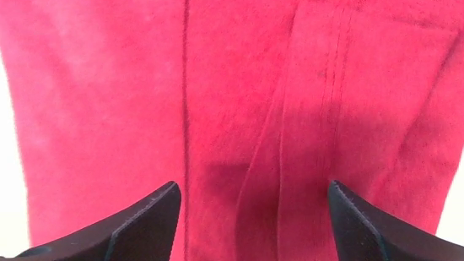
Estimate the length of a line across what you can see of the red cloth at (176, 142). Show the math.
Physical size ≈ 24.2 cm
Opposite edges: (19, 142), (463, 142)
Size in pixels = 463 - 19 = 444 px
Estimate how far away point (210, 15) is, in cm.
15.0
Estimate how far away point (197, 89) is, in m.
0.159
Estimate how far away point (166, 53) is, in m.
0.160
